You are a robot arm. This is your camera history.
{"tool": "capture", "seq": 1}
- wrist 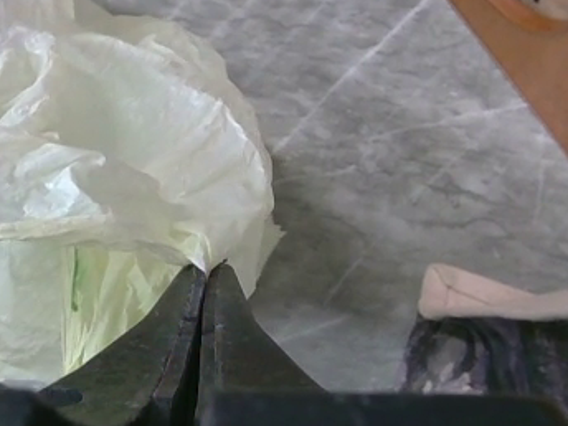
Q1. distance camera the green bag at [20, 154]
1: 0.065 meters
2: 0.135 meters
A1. 2

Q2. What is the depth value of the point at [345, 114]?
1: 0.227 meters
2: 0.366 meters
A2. 2

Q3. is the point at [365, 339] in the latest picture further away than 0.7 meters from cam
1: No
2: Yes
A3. 1

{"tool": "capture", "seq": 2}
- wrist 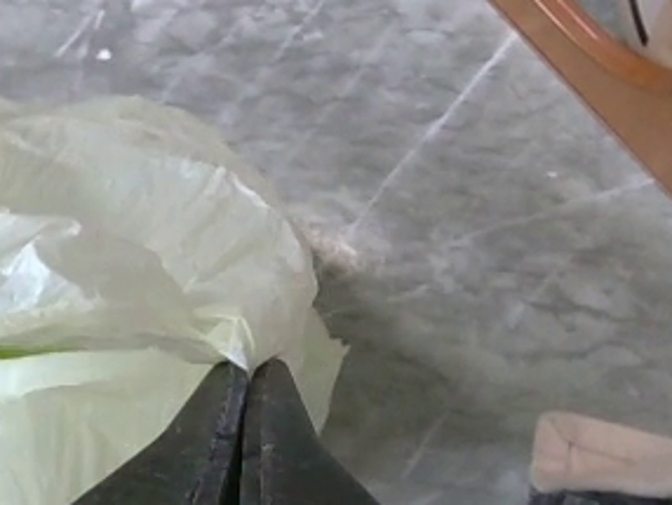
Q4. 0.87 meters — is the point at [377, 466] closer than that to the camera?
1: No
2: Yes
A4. 2

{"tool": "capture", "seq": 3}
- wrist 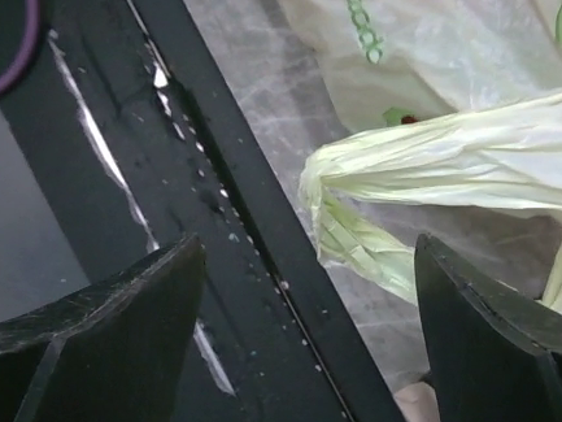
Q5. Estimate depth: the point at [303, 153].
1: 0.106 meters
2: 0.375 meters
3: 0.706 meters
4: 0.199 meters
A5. 2

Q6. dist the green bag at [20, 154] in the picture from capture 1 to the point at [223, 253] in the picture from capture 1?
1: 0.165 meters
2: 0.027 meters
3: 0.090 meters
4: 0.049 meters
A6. 4

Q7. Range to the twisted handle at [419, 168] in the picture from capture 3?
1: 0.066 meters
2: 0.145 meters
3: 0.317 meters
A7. 2

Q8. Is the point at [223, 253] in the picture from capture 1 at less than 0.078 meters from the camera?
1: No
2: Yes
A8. 1

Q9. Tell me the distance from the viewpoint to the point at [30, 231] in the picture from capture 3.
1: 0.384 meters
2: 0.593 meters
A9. 1

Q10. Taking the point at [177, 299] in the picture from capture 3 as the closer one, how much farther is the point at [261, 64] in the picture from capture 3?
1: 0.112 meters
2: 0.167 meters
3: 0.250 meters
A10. 3

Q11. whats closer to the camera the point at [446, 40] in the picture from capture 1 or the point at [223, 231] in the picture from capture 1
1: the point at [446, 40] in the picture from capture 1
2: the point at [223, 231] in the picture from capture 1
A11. 2

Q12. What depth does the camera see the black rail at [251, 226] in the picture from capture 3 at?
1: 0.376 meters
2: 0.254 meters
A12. 1

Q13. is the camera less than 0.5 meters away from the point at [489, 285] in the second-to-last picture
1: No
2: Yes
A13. 2

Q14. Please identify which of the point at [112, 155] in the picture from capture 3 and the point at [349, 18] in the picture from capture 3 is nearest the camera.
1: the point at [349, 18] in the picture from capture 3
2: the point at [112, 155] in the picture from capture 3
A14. 1

